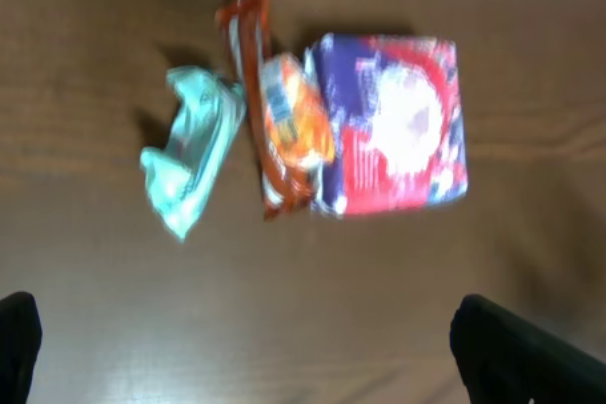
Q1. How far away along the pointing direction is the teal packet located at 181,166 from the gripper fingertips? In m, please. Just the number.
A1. 0.187

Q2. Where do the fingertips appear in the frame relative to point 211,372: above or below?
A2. above

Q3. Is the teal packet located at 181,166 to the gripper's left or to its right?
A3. left

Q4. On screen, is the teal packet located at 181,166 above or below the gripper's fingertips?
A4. above

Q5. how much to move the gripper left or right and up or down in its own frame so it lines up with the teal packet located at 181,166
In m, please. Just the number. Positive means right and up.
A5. (-0.041, -0.055)

